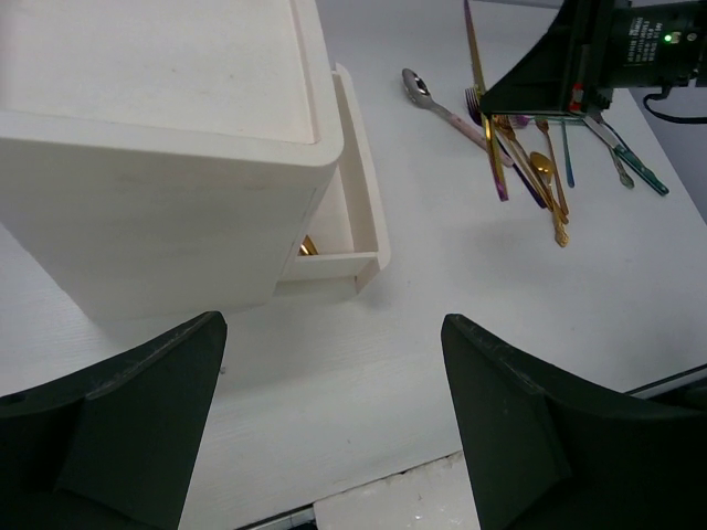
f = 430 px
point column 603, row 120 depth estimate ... 74.1 cm.
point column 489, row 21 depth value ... 75.8 cm.
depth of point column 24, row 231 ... 24.1 cm.
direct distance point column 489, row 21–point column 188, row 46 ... 68.8 cm.
